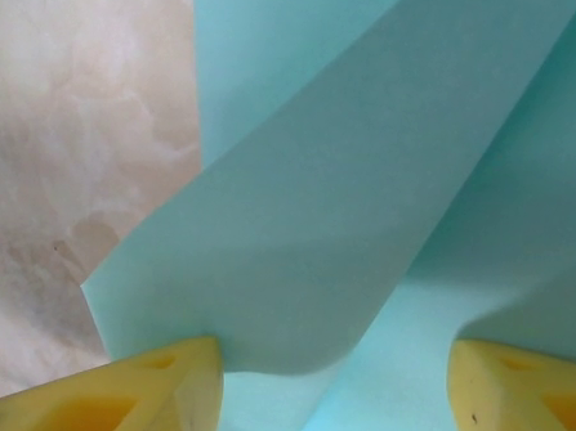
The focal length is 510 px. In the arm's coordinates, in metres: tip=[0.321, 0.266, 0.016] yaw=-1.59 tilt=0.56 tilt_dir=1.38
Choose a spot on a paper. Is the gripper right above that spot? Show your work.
Paper: pixel (278, 254)
Where the gripper would land: (345, 355)
Gap right in the image ≈ -0.009 m
Gap up in the image ≈ 0.023 m
Image right, in the arm's axes = (cos(yaw), sin(yaw)) = (cos(-1.59), sin(-1.59)) = (-0.019, -1.000)
Image up, in the arm's axes = (-sin(yaw), cos(yaw)) = (1.000, -0.019)
Move = gap right * image right + gap up * image up = -0.009 * (-0.019, -1.000) + 0.023 * (1.000, -0.019) = (0.023, 0.009) m
New position = tip + move = (0.321, 0.266) + (0.023, 0.009) = (0.344, 0.275) m
Distance to move = sqrt(0.023^2 + 0.009^2) = 0.025 m
Lined up (within 0.02 m)? 0.025 >= 0.02, so no
